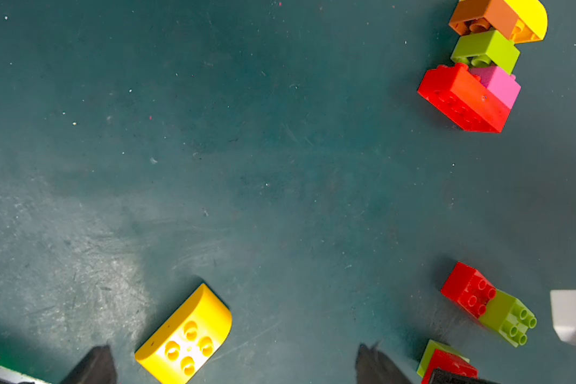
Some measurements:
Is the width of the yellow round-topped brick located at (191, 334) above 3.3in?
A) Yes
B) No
B
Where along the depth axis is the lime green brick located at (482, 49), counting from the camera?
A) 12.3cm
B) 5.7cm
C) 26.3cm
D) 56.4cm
C
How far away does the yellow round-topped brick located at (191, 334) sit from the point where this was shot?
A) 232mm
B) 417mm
A
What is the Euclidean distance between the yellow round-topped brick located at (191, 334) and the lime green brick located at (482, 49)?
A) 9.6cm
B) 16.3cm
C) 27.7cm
C
